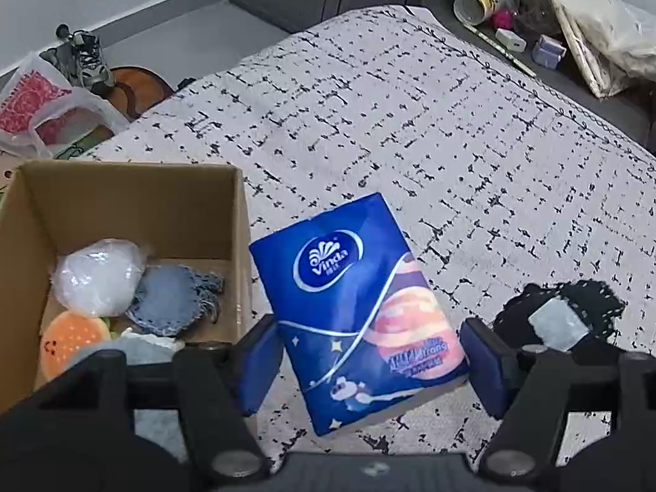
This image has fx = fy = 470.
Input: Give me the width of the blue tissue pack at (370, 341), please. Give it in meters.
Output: 0.046m.
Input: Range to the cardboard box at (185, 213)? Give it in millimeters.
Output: 282mm.
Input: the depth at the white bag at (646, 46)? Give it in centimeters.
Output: 66.2cm.
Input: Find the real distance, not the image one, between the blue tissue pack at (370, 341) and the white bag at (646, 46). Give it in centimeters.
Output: 77.5cm.
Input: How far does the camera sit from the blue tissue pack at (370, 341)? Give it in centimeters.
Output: 13.1cm.
